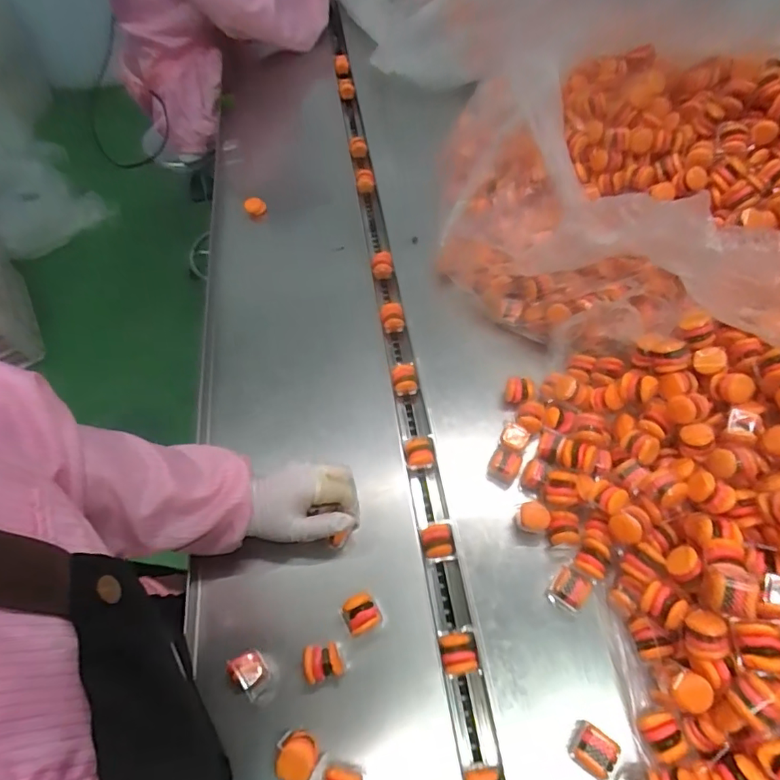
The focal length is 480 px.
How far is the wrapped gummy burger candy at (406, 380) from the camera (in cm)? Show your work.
Opposite edges: (404, 362), (404, 397)
True size ≈ 4.4 cm
Size in the image = 397 - 362 = 35 px
Distance from the camera = focal length × true size / size in the image = 480 × 4.4 / 35 = 60.3 cm
